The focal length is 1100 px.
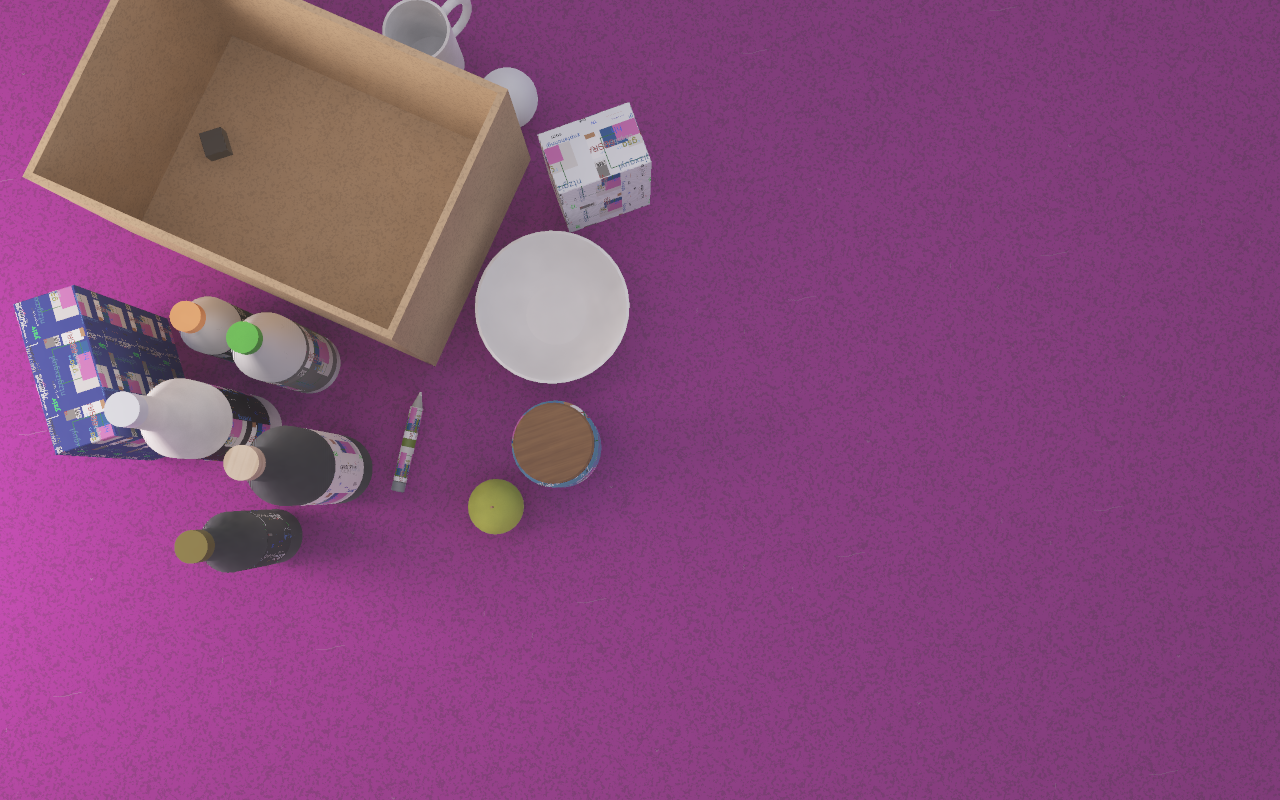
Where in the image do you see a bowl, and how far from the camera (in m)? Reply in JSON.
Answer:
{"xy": [552, 307], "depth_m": 1.235}

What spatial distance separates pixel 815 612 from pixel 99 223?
917 millimetres

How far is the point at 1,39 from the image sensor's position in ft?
4.148

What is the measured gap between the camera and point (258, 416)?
45.45 inches

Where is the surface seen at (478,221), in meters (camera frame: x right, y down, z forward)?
(-0.168, -0.185, 1.142)

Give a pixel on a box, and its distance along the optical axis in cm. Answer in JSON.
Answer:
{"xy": [93, 366], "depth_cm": 102.6}

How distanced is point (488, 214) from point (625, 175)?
165mm

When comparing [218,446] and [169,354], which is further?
[169,354]

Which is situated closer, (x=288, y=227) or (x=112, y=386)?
(x=112, y=386)

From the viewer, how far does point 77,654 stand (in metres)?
1.208

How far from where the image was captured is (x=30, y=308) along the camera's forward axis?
103.0cm

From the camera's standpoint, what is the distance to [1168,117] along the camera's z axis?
4.128 ft

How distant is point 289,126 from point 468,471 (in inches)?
17.50

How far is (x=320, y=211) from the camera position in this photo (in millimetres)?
1245

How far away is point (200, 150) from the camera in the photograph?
125.1 centimetres

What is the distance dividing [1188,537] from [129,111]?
1.224m

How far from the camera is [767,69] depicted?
126.2 centimetres

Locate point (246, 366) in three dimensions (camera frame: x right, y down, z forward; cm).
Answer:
(-38.2, -3.3, 106.7)
